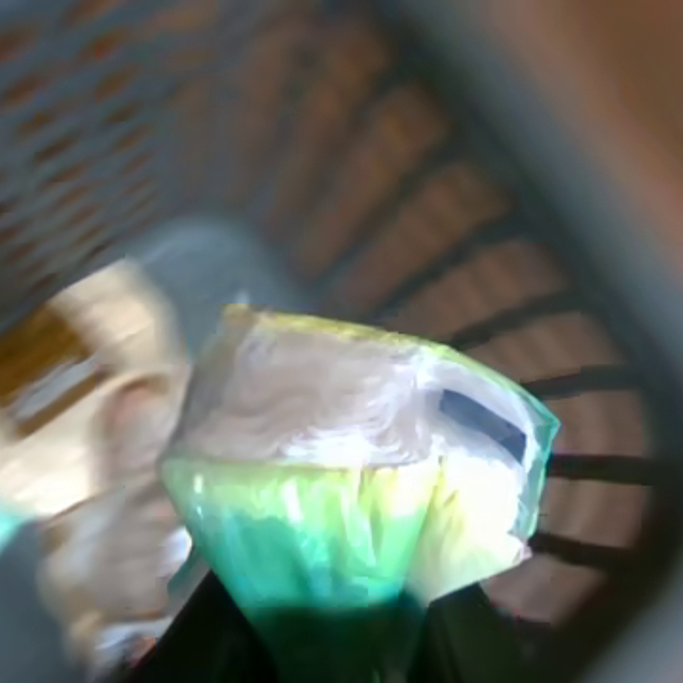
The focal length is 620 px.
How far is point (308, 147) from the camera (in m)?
0.315
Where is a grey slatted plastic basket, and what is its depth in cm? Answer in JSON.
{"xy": [642, 285], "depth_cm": 19.9}
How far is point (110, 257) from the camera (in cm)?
36.6
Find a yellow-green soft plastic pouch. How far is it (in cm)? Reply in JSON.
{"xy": [357, 456], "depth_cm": 6.7}
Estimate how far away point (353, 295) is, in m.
0.375
